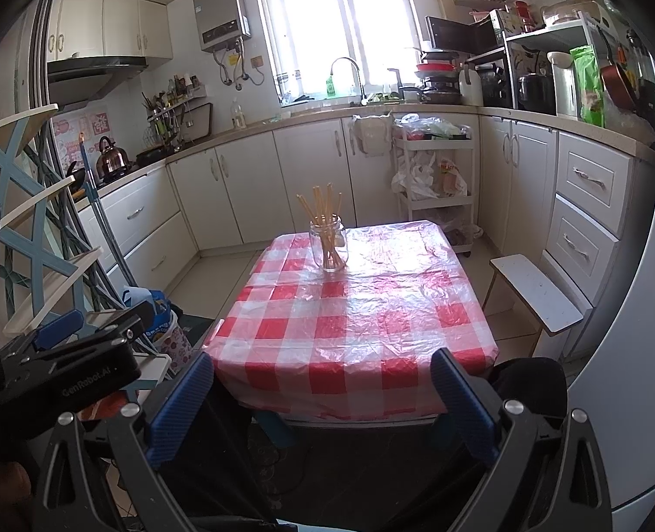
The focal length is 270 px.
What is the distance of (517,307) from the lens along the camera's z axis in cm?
93.8

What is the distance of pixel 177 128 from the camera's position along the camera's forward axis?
160.6cm

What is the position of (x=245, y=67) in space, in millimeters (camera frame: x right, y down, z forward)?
(-592, -1471, 1494)

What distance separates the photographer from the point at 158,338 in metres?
0.762

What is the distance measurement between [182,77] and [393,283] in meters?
2.185

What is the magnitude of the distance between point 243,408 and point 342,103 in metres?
1.869

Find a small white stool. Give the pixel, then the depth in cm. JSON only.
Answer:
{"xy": [538, 292], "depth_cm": 64.3}

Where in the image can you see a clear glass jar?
(328, 249)

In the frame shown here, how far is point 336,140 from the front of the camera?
4.248 ft

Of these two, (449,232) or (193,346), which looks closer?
(193,346)

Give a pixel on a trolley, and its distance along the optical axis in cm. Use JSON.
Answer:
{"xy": [438, 171], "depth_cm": 119.3}

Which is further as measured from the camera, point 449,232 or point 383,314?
point 449,232

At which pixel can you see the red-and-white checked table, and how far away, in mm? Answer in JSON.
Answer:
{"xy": [355, 318], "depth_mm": 477}

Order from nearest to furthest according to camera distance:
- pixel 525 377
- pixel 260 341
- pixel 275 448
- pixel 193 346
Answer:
1. pixel 525 377
2. pixel 260 341
3. pixel 275 448
4. pixel 193 346

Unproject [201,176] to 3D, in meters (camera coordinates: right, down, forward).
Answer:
(-0.775, -0.563, 1.457)

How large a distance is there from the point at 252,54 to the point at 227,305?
5.796 feet

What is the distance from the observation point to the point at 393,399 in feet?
1.231

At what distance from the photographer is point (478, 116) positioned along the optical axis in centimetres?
109.2

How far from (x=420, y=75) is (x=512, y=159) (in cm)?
80.7

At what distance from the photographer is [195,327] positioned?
3.825ft

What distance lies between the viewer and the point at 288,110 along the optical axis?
1.692 m
